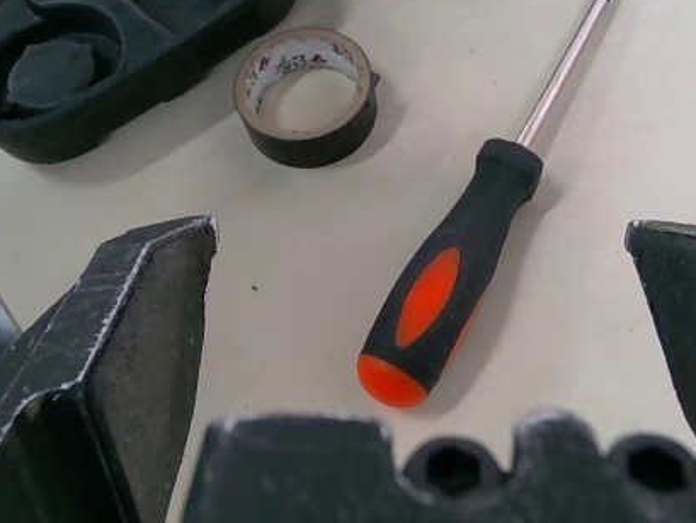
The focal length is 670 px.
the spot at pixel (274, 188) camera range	9.2 inches
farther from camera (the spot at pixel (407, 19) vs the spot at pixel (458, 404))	the spot at pixel (407, 19)
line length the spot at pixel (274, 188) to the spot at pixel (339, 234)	1.2 inches
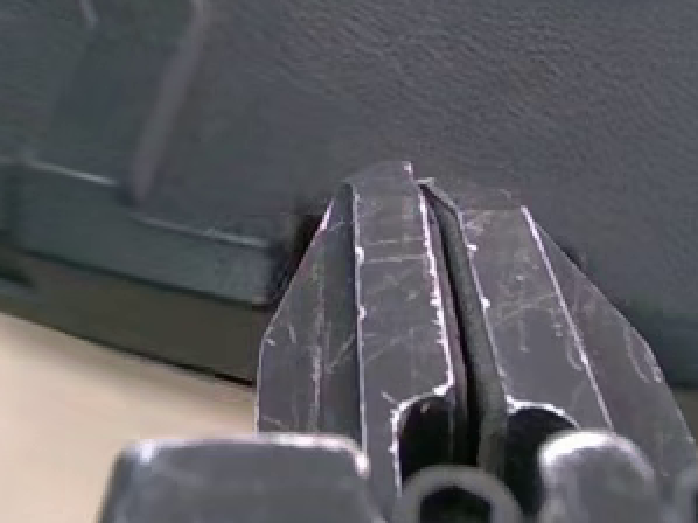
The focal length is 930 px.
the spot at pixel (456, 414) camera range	2.6 inches
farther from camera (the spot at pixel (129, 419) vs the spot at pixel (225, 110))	the spot at pixel (129, 419)
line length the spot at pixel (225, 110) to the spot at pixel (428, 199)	1.6 inches
